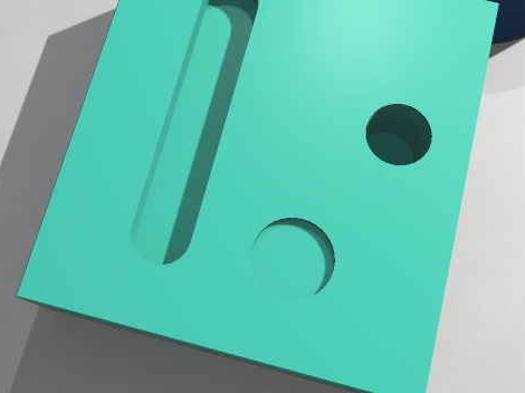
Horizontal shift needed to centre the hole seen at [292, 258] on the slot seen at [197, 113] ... 7 cm
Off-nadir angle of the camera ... 16 deg
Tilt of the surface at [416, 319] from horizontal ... 0 deg
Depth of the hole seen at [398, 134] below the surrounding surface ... 3 cm
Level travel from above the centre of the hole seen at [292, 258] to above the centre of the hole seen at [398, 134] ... 6 cm
